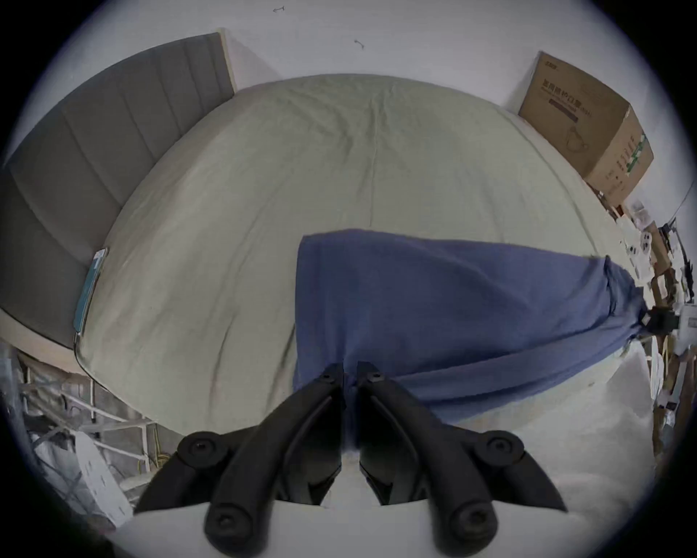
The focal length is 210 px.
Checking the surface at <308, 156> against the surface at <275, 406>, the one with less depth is the surface at <275, 406>.
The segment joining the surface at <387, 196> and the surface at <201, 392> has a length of 10.6 in.
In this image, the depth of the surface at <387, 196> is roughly 8.7 in.
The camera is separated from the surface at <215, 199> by 8.9 in.
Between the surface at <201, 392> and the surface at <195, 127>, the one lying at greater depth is the surface at <195, 127>.
